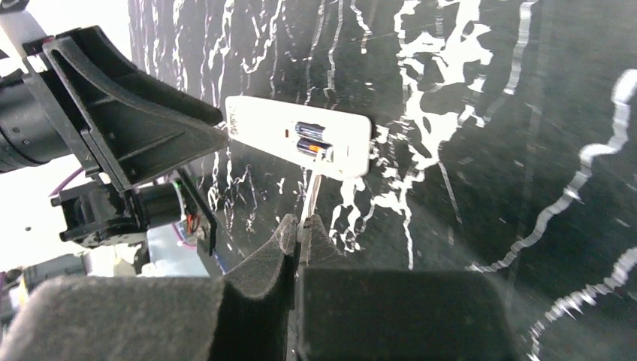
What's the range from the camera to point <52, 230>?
It's about 384 millimeters away.
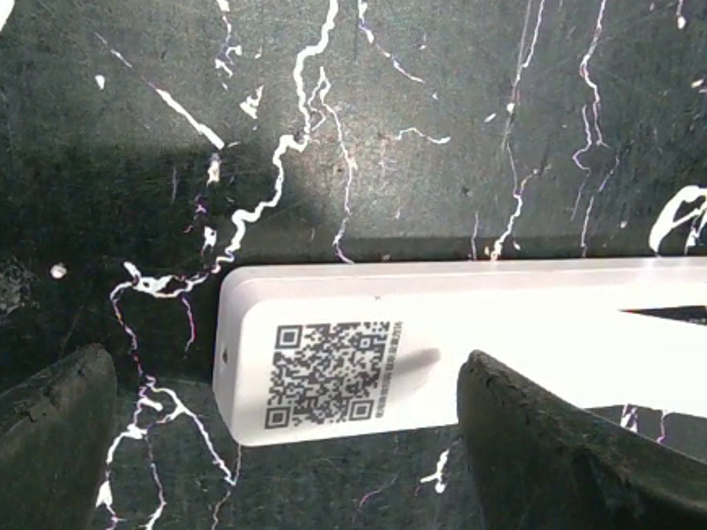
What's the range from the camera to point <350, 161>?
It's about 154 millimeters away.
